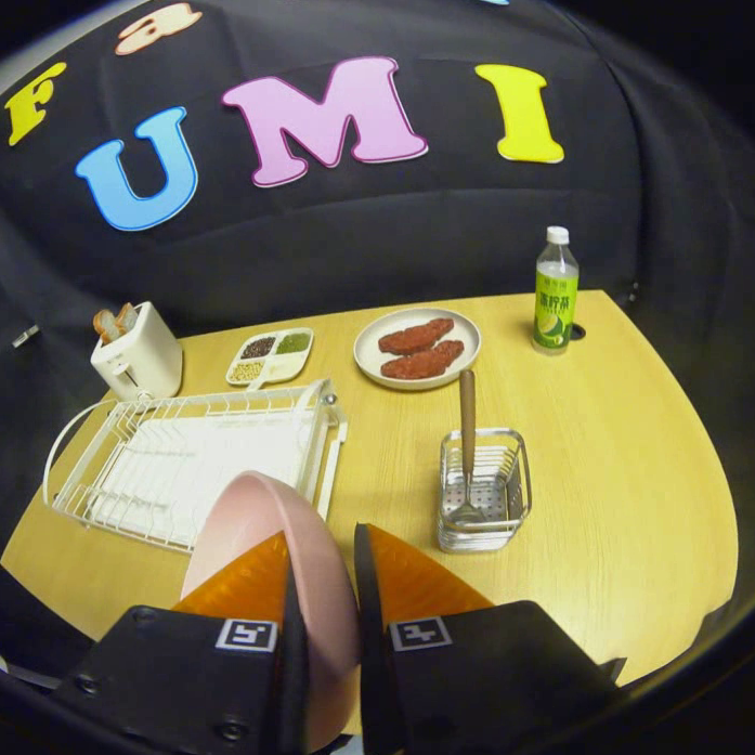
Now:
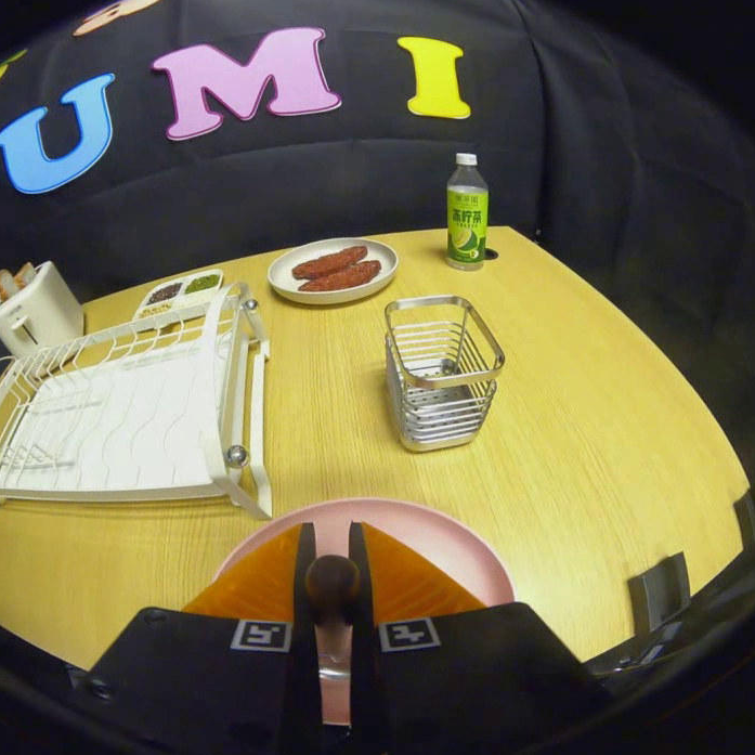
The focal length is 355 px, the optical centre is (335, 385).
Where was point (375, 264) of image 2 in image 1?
[458, 345]
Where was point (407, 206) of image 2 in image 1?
[499, 263]
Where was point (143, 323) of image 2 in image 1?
[235, 393]
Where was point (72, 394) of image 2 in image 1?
[168, 440]
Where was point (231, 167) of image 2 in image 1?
[321, 218]
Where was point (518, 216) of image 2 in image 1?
[615, 270]
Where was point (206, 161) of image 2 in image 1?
[295, 211]
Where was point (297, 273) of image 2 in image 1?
[382, 346]
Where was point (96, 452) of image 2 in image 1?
[187, 501]
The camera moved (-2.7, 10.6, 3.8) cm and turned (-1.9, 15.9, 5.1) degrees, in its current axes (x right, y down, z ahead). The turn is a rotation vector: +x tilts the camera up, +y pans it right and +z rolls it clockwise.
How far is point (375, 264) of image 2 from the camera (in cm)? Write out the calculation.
Same point in image 1: (458, 345)
Lens distortion: too large to triangulate
Depth ≈ 49.8 cm
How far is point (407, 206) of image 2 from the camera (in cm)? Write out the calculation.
Same point in image 1: (499, 263)
Lens distortion: too large to triangulate
Depth ≈ 68.6 cm
